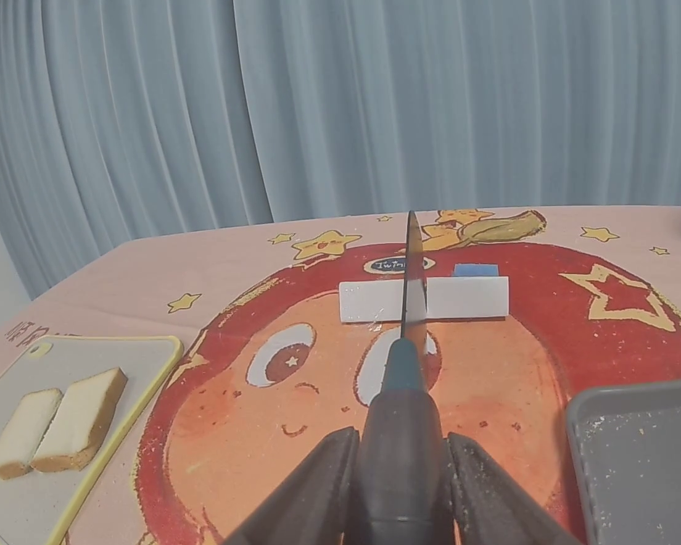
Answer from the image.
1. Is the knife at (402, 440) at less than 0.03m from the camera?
No.
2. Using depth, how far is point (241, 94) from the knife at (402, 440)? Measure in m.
approx 1.093m
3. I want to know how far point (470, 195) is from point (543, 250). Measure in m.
The distance is about 0.642m.
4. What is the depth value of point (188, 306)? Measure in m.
0.312m from the camera.
